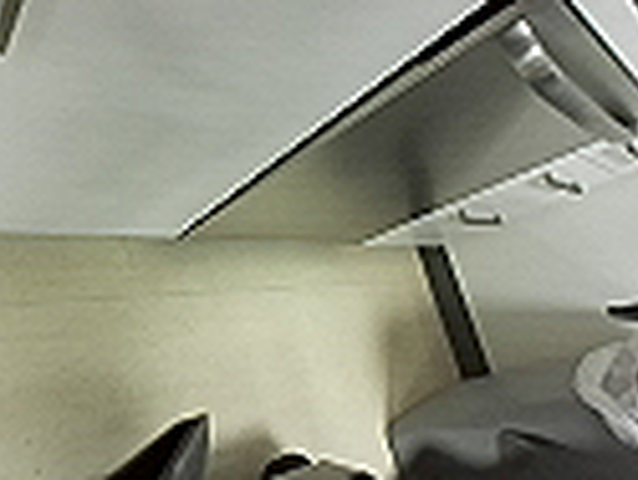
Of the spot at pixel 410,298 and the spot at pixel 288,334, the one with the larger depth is the spot at pixel 410,298.
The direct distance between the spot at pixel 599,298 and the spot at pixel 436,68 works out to 1.16 m.
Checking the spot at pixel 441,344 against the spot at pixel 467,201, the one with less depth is the spot at pixel 467,201.
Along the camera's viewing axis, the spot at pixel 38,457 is 0.73 m out.
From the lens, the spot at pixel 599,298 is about 1.43 m away.
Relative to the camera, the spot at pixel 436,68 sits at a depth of 0.56 m.
